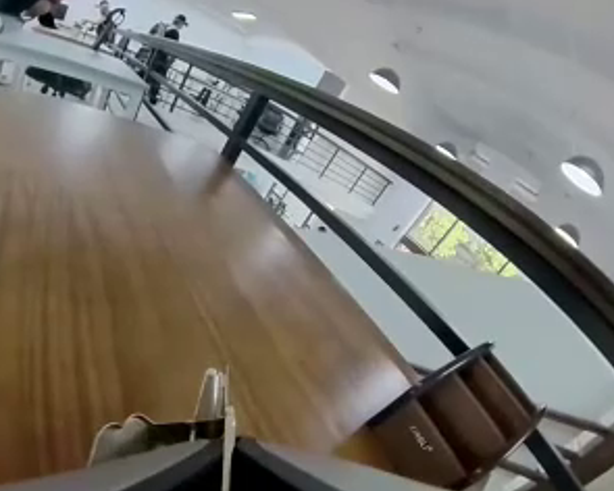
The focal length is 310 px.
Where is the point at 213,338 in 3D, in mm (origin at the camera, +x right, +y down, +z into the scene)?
(-83, 83, 264)

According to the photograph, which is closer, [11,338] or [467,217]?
[11,338]

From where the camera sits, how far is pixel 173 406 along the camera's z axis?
0.181m

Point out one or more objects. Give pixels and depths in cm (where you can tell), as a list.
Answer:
- black railing (540, 254)
- tabletop (55, 283): 19.6 cm

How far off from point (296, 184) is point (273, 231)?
27.2 centimetres

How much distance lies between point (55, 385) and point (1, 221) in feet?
0.597

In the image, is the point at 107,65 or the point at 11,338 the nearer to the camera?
the point at 11,338

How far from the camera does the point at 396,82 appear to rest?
15.890ft

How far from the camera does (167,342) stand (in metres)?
0.225

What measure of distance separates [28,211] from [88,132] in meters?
0.345

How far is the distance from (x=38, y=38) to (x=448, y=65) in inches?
231.49

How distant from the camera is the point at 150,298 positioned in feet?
0.831

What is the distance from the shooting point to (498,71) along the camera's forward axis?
442.8 centimetres

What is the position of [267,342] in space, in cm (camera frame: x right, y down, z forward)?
(-3.8, 9.8, 30.6)

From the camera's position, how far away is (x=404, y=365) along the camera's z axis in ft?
1.511

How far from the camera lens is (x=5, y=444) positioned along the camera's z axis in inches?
3.62

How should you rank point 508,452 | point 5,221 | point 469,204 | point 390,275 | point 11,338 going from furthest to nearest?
point 390,275 → point 469,204 → point 508,452 → point 5,221 → point 11,338

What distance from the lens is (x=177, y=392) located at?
0.193 m
